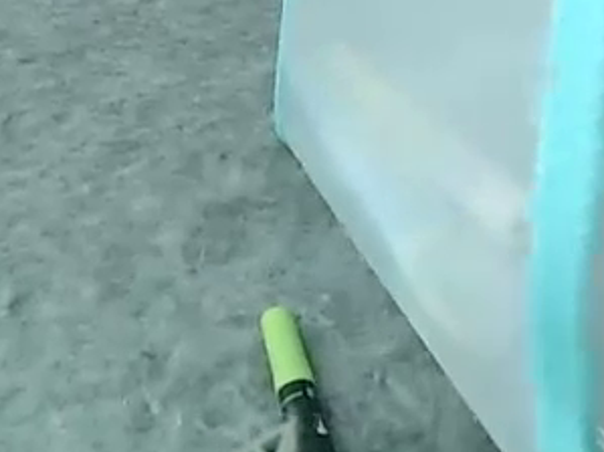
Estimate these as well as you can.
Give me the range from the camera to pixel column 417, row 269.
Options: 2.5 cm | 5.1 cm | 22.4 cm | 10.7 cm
22.4 cm
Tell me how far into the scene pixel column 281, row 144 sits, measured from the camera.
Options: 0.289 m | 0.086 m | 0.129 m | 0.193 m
0.289 m
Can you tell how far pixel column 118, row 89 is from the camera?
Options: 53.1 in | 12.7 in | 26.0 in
12.7 in
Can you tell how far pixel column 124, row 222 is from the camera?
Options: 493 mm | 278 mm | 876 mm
278 mm
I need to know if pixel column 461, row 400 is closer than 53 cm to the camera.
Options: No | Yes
Yes
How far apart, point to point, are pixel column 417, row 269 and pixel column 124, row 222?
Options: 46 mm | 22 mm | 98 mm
98 mm
